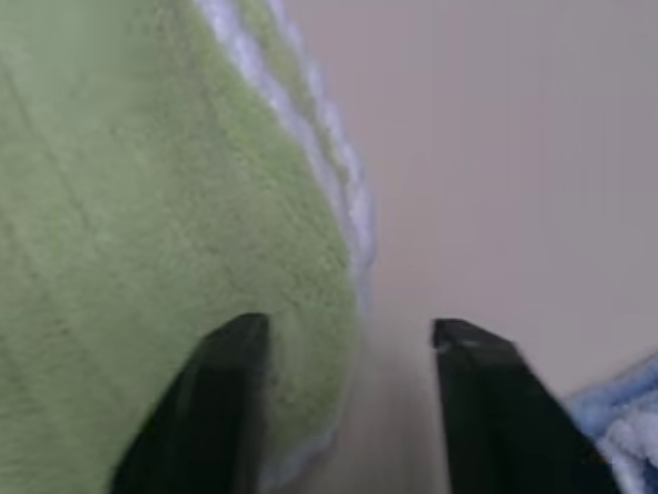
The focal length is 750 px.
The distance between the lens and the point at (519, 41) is 212 mm.
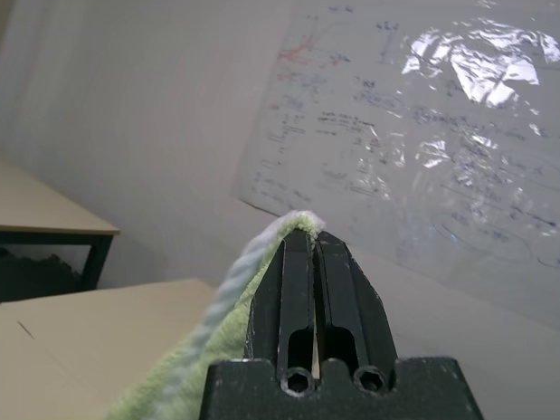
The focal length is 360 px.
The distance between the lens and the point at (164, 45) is 1508 mm.
